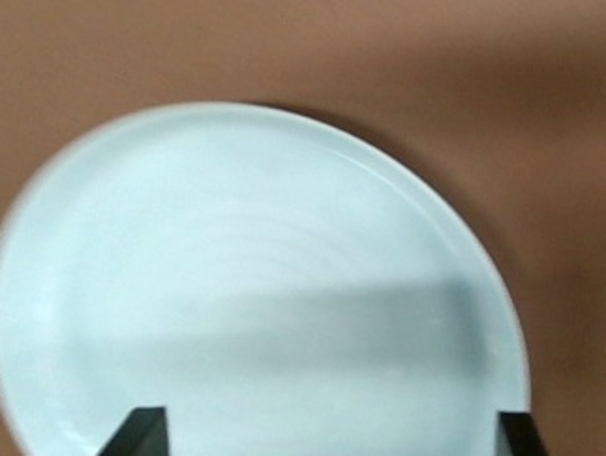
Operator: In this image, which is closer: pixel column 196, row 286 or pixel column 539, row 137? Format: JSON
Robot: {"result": "pixel column 539, row 137"}
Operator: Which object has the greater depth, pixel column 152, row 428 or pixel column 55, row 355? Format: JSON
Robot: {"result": "pixel column 55, row 355"}
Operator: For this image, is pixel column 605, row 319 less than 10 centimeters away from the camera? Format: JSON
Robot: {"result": false}
